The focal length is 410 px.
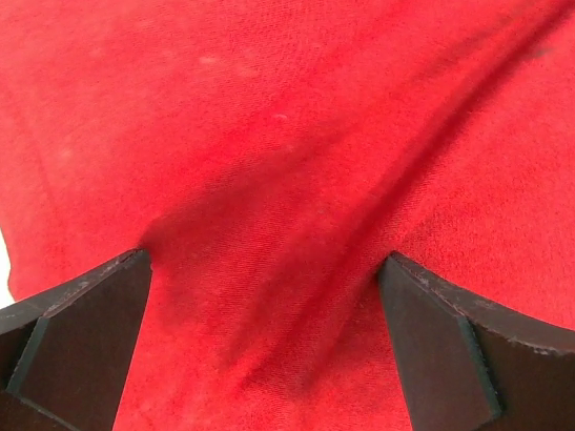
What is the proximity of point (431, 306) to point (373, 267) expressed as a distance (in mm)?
47

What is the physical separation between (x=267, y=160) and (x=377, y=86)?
0.043 m

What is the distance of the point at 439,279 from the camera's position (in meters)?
0.109

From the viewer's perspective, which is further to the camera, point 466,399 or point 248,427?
point 248,427

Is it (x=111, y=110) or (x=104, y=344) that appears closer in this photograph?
(x=104, y=344)

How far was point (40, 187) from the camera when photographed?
148 mm

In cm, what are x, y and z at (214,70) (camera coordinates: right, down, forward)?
(-2.4, -4.8, 13.4)

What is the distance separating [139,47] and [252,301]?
3.75 inches

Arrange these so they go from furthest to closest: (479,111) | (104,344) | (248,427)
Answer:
(248,427), (479,111), (104,344)

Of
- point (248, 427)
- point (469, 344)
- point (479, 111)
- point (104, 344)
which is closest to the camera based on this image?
point (469, 344)

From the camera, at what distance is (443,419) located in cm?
9.1

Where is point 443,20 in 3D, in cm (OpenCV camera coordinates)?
(4.8, -6.1, 12.7)

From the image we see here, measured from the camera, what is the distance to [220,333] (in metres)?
0.149

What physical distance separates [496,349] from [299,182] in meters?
0.085

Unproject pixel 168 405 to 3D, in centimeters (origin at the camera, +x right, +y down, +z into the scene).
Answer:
(-4.4, 7.1, 15.3)

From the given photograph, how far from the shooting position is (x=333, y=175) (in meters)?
0.138

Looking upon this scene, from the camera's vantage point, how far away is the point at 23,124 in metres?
0.145

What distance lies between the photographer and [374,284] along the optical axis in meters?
0.146

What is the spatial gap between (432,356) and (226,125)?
0.302 feet

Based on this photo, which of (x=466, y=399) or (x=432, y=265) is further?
(x=432, y=265)

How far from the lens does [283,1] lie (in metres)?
0.130

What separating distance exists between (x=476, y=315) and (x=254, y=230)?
78mm

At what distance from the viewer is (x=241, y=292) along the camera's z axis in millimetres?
146
